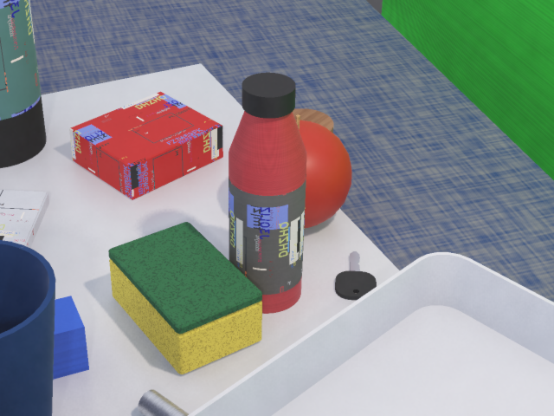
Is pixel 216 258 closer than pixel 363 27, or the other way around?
pixel 216 258

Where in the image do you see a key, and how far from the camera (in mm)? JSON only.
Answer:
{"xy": [354, 281], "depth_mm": 661}

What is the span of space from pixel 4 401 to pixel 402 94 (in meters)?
0.500

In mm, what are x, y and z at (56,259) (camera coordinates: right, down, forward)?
(-145, 34, 679)

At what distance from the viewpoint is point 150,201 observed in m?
0.738

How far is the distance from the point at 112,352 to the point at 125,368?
0.016 m

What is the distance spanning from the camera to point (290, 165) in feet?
1.916

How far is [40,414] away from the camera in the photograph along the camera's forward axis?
516mm

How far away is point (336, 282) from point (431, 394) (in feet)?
0.363

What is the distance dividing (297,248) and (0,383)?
0.208m

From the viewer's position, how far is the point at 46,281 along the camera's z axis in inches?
19.95

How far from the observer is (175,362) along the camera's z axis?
0.589 metres

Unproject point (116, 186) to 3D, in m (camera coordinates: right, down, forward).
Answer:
(-0.116, -0.015, 0.747)

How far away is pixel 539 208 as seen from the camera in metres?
0.745

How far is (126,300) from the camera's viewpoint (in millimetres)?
626

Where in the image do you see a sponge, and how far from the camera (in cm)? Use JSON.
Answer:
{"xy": [185, 296], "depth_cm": 59.1}

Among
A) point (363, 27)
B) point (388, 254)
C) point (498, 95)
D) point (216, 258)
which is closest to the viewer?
point (216, 258)

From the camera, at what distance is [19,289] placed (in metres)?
0.530
